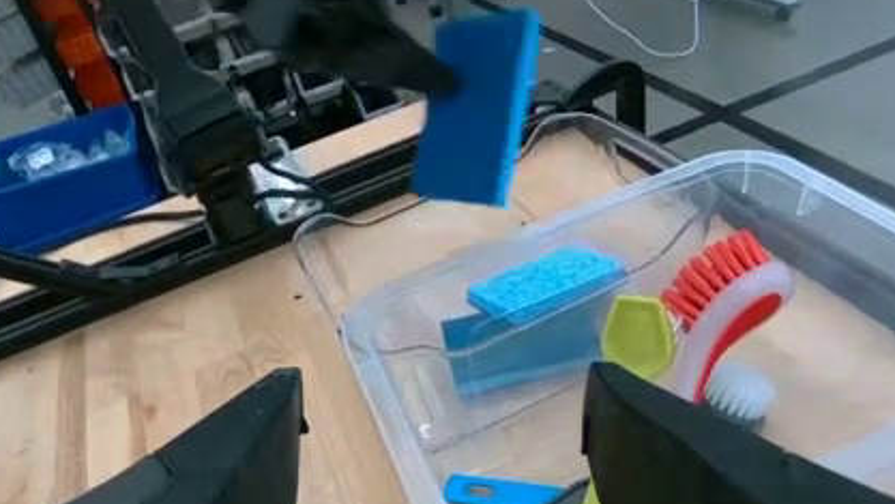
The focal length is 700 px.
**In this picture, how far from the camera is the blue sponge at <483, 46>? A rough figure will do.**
Depth: 0.37 m.

